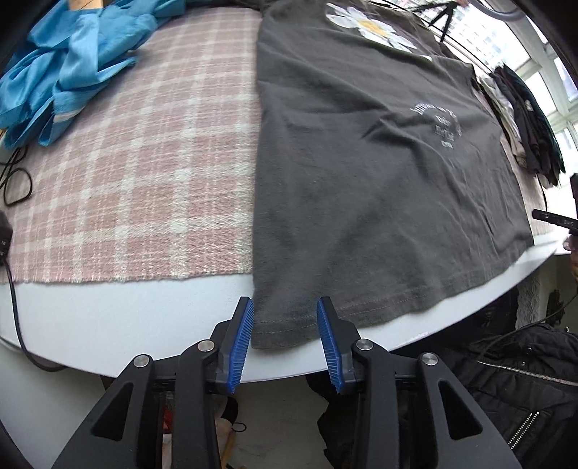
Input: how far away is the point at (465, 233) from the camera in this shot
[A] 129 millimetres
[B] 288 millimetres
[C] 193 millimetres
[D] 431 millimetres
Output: [C] 193 millimetres
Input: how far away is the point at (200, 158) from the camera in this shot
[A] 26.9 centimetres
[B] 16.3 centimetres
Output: [B] 16.3 centimetres
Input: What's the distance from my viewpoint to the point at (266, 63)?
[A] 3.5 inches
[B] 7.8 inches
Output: [B] 7.8 inches
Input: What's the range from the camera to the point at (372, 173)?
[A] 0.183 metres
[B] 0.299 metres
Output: [A] 0.183 metres
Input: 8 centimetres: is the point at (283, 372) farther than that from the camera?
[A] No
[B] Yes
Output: [B] Yes
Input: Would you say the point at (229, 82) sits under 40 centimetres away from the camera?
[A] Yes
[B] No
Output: [A] Yes
